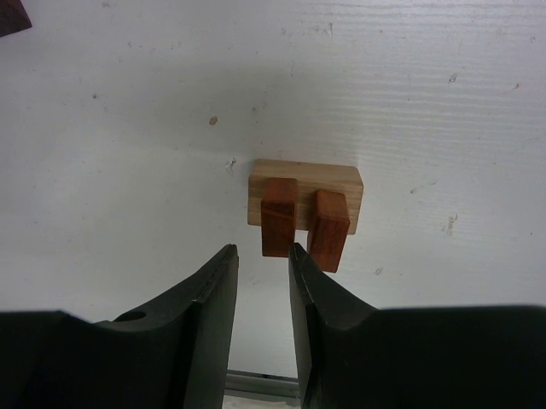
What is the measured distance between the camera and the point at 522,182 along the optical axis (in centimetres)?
19.1

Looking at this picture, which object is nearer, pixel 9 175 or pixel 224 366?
pixel 224 366

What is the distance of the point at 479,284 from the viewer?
22.3 centimetres

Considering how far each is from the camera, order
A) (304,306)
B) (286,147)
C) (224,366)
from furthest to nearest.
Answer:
(286,147)
(224,366)
(304,306)

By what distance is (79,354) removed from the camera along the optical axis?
3.7 centimetres

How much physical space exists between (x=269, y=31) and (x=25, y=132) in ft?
0.534

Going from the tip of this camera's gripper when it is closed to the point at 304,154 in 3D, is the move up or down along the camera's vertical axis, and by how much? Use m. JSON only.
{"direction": "up", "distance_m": 0.050}

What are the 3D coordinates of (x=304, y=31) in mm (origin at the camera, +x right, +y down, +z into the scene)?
(15, -88, 169)

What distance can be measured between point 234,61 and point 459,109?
0.401 feet

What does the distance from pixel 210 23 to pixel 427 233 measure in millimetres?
175

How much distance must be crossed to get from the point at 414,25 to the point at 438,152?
68mm

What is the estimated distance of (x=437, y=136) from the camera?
184 millimetres

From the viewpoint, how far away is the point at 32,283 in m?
0.263

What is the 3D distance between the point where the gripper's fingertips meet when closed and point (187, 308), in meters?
0.073

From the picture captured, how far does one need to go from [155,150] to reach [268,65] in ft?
0.277

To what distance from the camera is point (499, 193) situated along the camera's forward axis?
0.195 metres

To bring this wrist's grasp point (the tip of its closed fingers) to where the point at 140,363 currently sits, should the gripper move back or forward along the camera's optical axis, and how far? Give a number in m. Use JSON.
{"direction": "back", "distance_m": 0.098}

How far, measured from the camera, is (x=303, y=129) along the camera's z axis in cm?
19.0

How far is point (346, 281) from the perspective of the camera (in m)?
0.232

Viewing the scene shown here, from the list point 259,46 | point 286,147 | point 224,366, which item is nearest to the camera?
point 224,366

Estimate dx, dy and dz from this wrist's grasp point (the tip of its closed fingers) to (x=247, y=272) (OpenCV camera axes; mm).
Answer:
(-14, 27, 88)

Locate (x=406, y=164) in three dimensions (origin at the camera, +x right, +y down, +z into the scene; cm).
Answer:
(7.6, -2.4, 19.3)

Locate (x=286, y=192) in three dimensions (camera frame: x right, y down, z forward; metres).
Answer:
(0.005, -0.007, 0.154)

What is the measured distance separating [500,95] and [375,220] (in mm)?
93

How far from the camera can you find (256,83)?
18.2cm

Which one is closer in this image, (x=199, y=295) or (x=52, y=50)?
(x=199, y=295)

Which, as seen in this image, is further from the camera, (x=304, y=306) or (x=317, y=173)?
(x=317, y=173)
